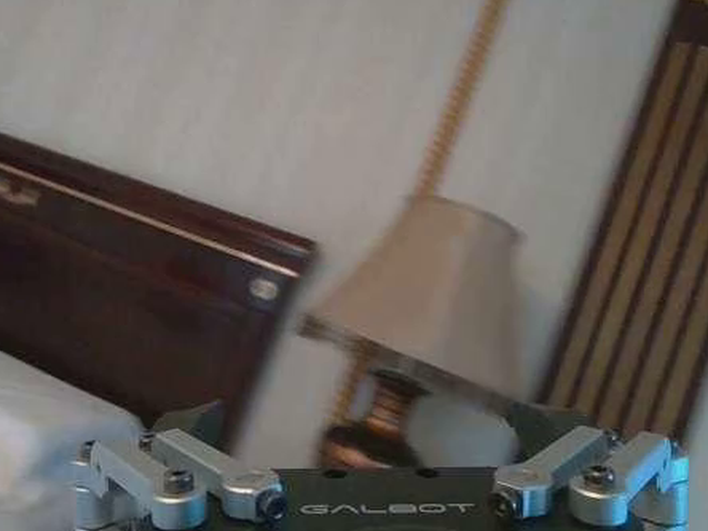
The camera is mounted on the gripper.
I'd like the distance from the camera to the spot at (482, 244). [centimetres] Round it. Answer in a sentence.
From where the picture was taken, the spot at (482, 244) is about 101 centimetres away.
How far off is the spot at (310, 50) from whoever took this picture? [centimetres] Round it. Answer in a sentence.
The spot at (310, 50) is at a depth of 144 centimetres.
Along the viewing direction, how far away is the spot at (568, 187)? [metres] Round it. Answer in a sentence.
The z-distance from the camera to the spot at (568, 187) is 1.26 metres.
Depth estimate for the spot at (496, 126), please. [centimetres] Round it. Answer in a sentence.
From where the picture was taken, the spot at (496, 126) is about 131 centimetres away.
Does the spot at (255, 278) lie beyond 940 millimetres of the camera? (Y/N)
Y.
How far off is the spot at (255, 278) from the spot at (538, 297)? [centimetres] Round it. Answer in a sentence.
The Euclidean distance from the spot at (538, 297) to the spot at (255, 278) measures 56 centimetres.
